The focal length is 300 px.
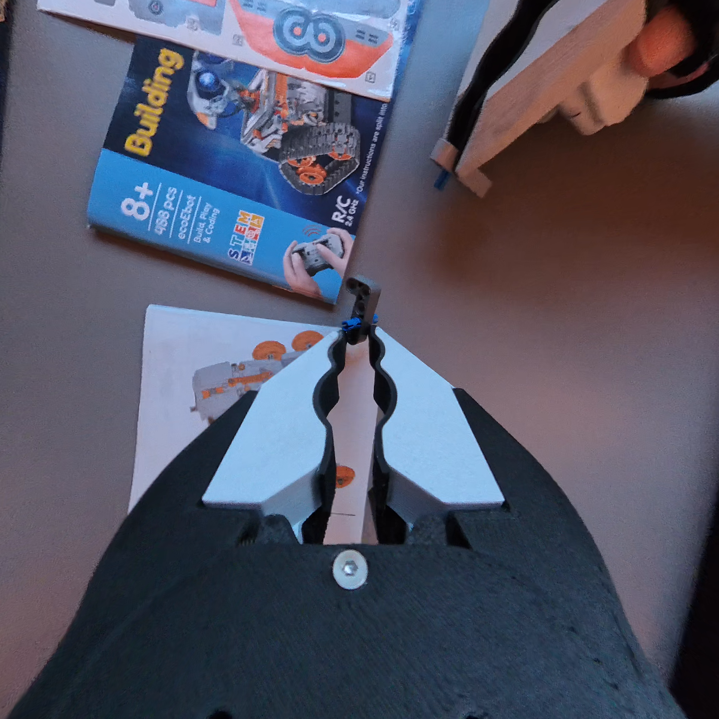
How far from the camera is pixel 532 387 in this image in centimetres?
17.4

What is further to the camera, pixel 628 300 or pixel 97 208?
pixel 628 300

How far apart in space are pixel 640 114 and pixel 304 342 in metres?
0.224

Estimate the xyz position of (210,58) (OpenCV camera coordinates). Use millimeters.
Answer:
(-71, -145, 145)

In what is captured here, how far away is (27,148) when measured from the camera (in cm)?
14.4

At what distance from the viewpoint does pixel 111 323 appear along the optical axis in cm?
15.3

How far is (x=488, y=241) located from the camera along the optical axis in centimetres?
16.6

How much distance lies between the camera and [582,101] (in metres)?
0.120

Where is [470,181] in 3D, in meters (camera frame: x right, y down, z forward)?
(0.051, -0.081, 0.138)

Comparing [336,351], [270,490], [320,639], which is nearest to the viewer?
[320,639]

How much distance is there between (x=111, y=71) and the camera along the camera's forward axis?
0.473 feet

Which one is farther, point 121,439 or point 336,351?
point 121,439

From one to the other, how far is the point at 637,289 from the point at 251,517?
227 mm

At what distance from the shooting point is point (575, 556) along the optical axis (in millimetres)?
55

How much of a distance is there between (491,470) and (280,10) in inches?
8.66

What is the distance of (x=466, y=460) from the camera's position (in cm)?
7.3

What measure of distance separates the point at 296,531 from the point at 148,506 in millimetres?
33
